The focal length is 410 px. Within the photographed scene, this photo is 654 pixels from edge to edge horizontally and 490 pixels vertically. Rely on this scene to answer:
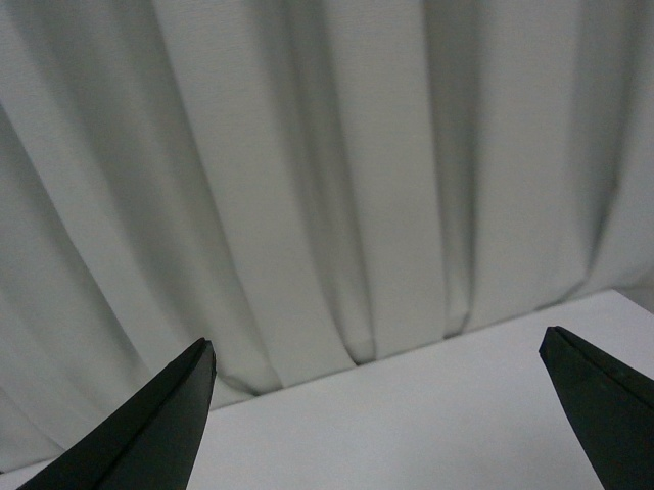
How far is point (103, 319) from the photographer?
40.6 cm

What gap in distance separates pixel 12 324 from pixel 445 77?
455mm

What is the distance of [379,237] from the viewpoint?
1.309 ft

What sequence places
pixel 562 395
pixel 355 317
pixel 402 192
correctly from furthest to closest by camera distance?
1. pixel 355 317
2. pixel 402 192
3. pixel 562 395

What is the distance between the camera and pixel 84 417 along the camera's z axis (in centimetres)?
47.6

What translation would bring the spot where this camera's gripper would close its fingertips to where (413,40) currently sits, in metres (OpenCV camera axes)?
(0.056, -0.179, 0.202)

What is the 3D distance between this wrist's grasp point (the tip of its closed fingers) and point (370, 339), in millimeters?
414

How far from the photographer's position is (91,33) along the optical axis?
0.286 metres

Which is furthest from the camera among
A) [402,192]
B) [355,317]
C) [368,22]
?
[355,317]

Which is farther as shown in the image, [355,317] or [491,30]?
[355,317]

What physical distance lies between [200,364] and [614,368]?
86mm

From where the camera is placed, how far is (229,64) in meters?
0.290

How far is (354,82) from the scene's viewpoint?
315 millimetres

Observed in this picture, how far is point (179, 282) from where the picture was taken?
0.398 metres

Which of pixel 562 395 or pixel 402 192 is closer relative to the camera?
pixel 562 395

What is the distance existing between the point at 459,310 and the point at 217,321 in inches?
11.44

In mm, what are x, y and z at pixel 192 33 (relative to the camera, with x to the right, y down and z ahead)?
(-93, -150, 278)

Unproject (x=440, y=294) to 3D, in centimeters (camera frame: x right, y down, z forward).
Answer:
(12.9, 5.1, 46.3)

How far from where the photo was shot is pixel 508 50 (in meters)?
0.327

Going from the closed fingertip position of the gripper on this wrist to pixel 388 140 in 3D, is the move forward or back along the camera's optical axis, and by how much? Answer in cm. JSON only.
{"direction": "forward", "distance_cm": 24.0}

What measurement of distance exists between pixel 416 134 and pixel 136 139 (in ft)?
0.751

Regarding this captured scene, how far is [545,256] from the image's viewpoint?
468 millimetres

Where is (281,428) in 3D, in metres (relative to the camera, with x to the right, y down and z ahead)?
(-0.054, 0.208, 0.473)

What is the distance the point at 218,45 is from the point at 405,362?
0.418 meters

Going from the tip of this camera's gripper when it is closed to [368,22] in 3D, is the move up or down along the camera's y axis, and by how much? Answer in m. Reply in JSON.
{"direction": "up", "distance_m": 0.187}

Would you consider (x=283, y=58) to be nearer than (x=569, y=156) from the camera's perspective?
Yes

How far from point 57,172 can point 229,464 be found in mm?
339
